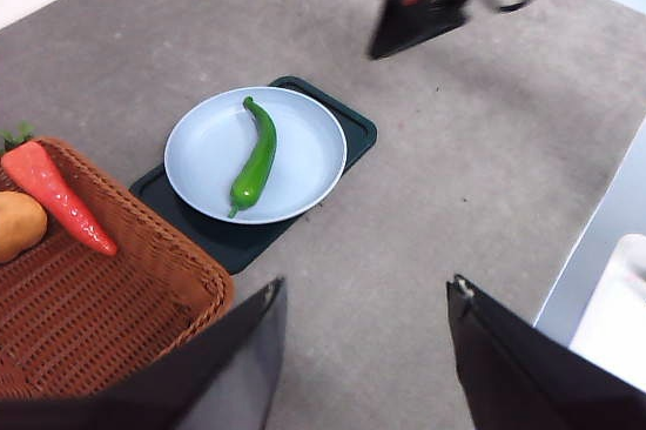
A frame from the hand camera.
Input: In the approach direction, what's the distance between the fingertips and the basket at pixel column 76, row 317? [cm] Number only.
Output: 30
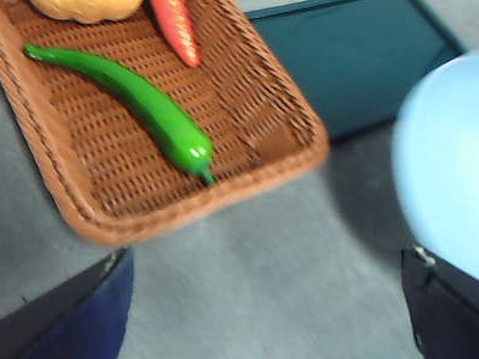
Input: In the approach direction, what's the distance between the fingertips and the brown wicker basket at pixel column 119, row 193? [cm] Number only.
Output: 23
